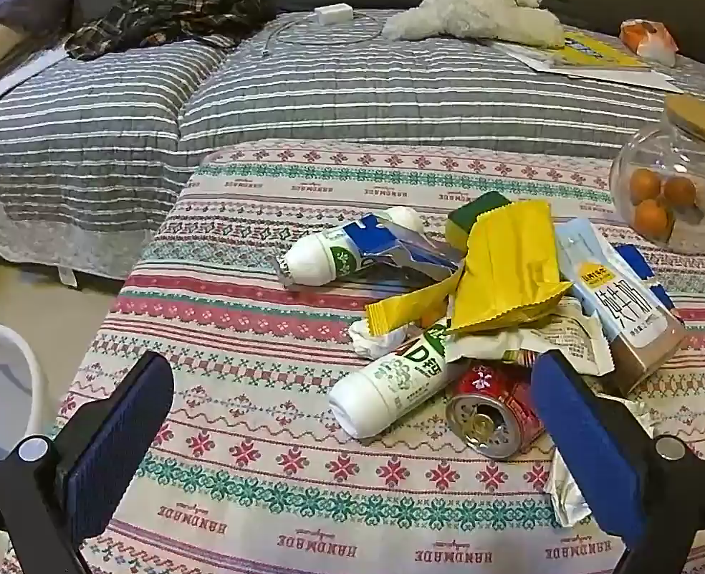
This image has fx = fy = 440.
Question: Distance of the point at (575, 512) from the lens? I need it in inches. A rough figure will do. Format: JSON
Answer: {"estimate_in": 8}

Question: What's the z-distance of the point at (281, 563) from the camera? I need it in inches. A rough figure will do. Format: JSON
Answer: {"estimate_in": 8}

Question: Of the two, the point at (210, 12) and the point at (605, 340), which is closest to the camera? Format: JSON
Answer: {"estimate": "point at (605, 340)"}

Question: What's the distance between the point at (281, 563) and the point at (680, 48)? I need it in inches. A rough figure will do. Format: JSON
Answer: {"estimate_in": 46}

Question: Could you estimate how far the point at (612, 48) is from the camera? I need it in inches. A rough figure will do. Format: JSON
Answer: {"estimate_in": 25}

Question: Need the closer of the point at (680, 48) and the point at (331, 43) to the camera. Format: JSON
Answer: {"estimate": "point at (331, 43)"}

